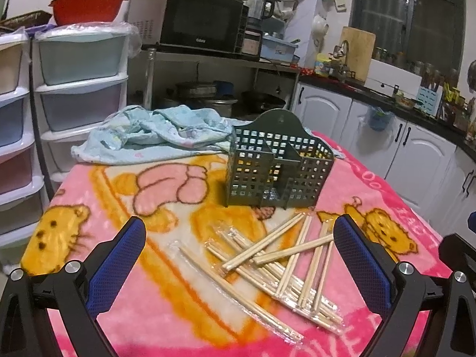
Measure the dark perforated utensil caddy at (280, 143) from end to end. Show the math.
Actual size ~ 17.5 cm
Endpoints: (278, 206), (282, 109)
Apparent size = sqrt((282 - 278)**2 + (206 - 109)**2) = 97 px
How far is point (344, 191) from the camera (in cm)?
49.5
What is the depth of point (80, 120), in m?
0.65
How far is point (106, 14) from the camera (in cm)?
55.9
